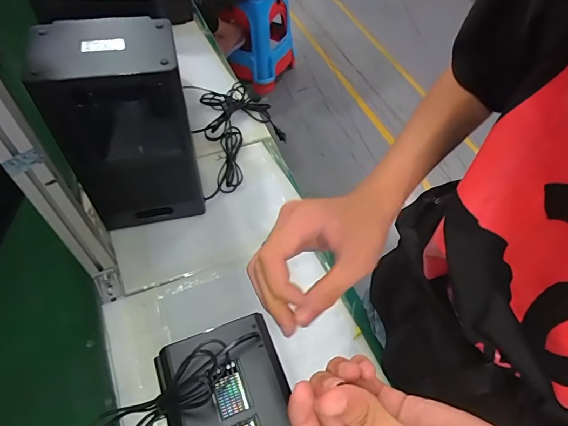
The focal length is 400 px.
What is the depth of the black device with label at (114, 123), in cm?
70.4
